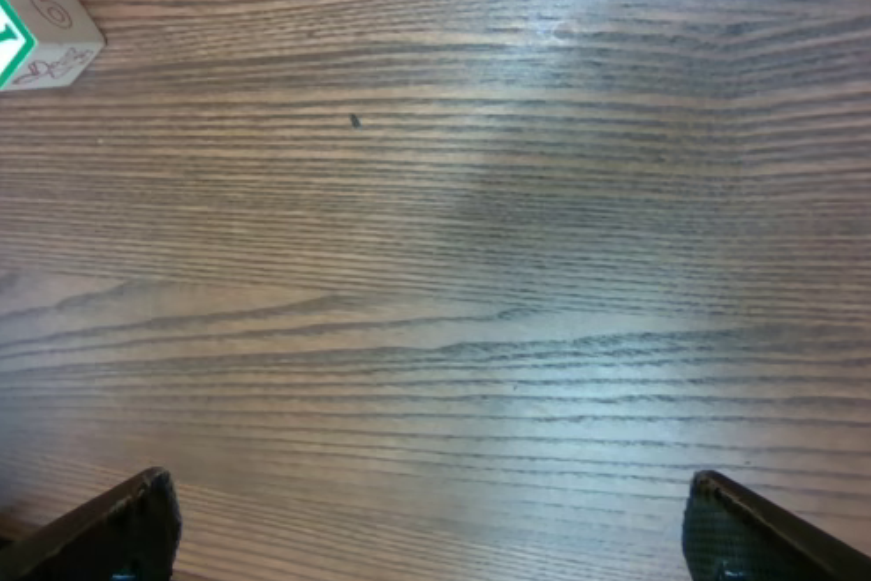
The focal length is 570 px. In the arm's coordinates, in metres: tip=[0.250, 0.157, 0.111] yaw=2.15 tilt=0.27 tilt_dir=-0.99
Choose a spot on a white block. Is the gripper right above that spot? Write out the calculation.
White block: at (16, 18)
Where the gripper would land: (523, 254)
Offset right in the image ≈ -0.170 m
Offset up in the image ≈ 0.075 m
Image right, in the arm's axes = (cos(yaw), sin(yaw)) = (cos(2.15), sin(2.15)) = (-0.547, 0.837)
Image up, in the arm's axes = (-sin(yaw), cos(yaw)) = (-0.837, -0.547)
Move = offset right · image right + offset up · image up = -0.170 · (-0.547, 0.837) + 0.075 · (-0.837, -0.547) = (0.030, -0.183) m
Target = tip + move = (0.250, 0.157) + (0.030, -0.183) = (0.280, -0.026) m
Distance to move = √(0.030² + (-0.183)²) = 0.185 m
Lined up (within 0.02 m)? 0.185 ≥ 0.02, so no
